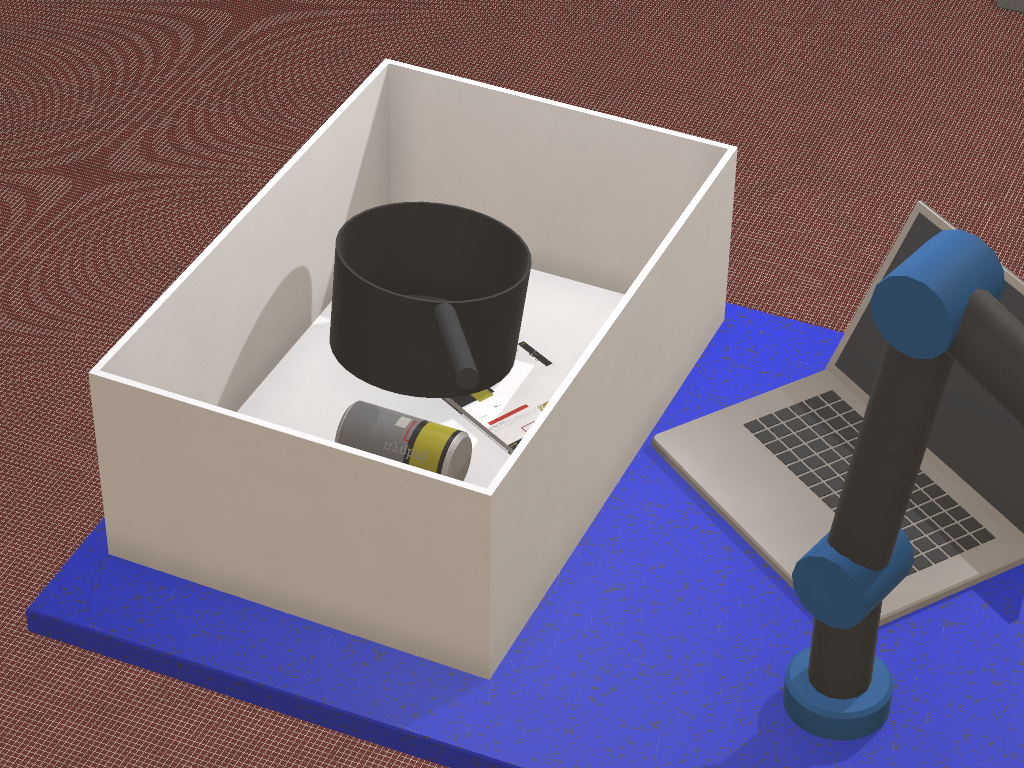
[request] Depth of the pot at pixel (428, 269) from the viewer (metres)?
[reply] Looks like 2.78 m.
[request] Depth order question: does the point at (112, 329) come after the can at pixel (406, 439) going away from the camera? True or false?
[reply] True.
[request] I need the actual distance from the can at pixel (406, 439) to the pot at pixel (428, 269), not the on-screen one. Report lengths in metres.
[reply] My estimate is 0.30 m.
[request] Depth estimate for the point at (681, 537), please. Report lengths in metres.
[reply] Depth: 2.53 m.
